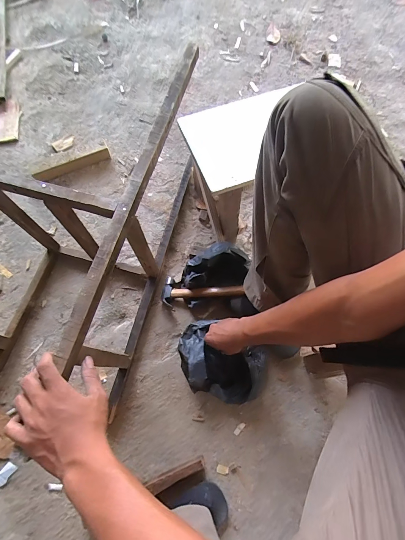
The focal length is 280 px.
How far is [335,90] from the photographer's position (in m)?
0.336

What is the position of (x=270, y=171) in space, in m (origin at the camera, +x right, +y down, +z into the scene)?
(0.101, -0.147, 0.420)

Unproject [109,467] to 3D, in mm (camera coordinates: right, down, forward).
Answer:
(-95, 202, 286)

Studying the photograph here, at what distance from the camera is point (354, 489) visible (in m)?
0.290

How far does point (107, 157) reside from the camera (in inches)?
34.75

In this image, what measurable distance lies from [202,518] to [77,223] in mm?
586

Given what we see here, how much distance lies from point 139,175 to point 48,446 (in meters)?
0.396

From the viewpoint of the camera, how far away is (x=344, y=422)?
360mm

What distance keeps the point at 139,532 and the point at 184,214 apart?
73.0cm

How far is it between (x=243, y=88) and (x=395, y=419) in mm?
1096

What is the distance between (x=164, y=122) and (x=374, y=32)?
1.222m

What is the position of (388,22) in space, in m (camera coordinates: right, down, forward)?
(0.770, -1.027, 1.164)

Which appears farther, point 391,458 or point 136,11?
point 136,11

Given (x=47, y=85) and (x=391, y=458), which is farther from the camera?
(x=47, y=85)

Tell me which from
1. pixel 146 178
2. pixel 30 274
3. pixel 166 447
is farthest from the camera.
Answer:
pixel 30 274

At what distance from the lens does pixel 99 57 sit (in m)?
1.061

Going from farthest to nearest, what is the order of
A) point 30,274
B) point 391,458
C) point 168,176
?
point 168,176 → point 30,274 → point 391,458

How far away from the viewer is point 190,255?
78.7cm

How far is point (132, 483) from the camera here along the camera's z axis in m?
0.270

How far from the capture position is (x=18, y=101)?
96.5 cm

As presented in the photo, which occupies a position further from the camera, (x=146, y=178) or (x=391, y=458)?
(x=146, y=178)

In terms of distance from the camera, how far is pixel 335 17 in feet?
3.788

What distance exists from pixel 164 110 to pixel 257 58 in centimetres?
80.3
